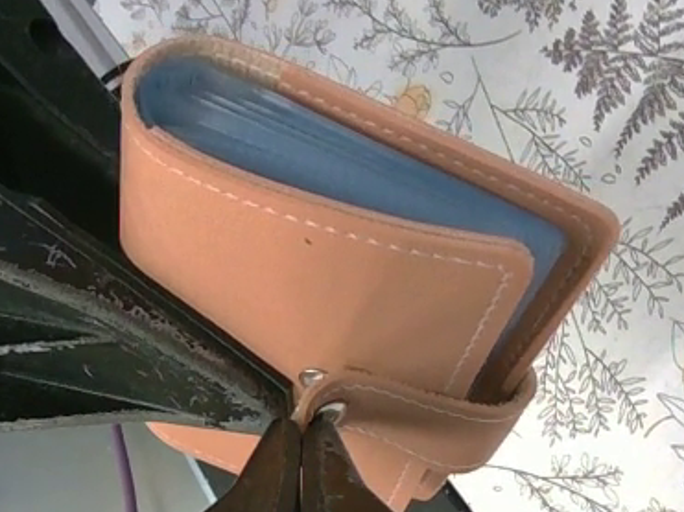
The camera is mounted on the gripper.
Where along the depth axis is the spot at (78,325), counting from the camera?
around 14.9 cm
Where along the depth axis is the spot at (220,251), counting from the camera?
around 12.8 cm
Where along the depth axis is the spot at (177,328), counting from the camera?
around 14.6 cm
Where along the depth axis is the spot at (35,58), counting from the camera?
around 15.4 cm
Where along the depth axis is the spot at (360,105), counting from the camera?
around 12.4 cm
